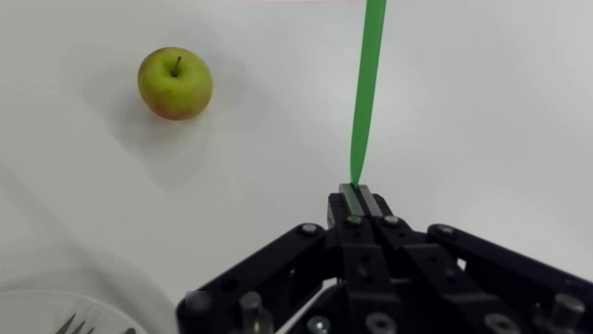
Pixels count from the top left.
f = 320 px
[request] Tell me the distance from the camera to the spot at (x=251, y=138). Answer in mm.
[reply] 348 mm
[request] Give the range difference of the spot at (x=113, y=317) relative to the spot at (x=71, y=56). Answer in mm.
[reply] -61 mm
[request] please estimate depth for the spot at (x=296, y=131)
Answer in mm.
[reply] 362 mm
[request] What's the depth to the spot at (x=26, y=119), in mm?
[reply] 306 mm
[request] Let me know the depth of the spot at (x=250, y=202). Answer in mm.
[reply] 332 mm
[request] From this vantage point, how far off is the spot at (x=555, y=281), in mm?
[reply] 91 mm
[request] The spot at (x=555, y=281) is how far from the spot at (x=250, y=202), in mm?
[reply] 269 mm
